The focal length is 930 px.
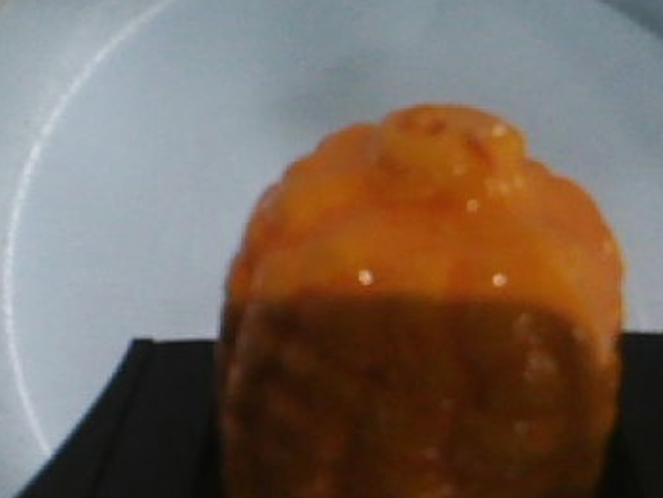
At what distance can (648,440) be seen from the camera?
9.6cm

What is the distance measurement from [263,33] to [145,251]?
5.0cm

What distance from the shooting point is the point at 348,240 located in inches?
3.51

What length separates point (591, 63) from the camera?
0.157 meters

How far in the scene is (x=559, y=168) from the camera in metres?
0.165

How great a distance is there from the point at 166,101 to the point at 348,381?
10.3cm

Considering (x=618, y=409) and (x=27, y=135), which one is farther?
(x=27, y=135)

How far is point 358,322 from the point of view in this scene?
87mm

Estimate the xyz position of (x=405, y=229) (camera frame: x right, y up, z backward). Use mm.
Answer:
(7, 2, -90)

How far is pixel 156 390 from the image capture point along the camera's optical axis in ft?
0.340

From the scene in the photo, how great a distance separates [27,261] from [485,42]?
0.100 m

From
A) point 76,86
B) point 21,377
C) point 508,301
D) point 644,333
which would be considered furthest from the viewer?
point 21,377

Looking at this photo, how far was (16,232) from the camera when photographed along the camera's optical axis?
189 mm

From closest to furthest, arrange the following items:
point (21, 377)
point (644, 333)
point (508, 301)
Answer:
1. point (508, 301)
2. point (644, 333)
3. point (21, 377)

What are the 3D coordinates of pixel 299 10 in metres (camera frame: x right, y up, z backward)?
(-0.006, 0.043, -0.165)

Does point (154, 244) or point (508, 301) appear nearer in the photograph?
point (508, 301)

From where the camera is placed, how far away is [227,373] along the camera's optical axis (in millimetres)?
97

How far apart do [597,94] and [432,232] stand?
82 mm

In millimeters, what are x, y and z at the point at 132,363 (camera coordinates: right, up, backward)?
(-22, -13, -108)

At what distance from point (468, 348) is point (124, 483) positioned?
0.112 feet

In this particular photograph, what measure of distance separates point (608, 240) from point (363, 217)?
3.26 inches

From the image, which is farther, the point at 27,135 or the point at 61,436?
the point at 61,436

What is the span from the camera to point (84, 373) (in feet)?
0.654
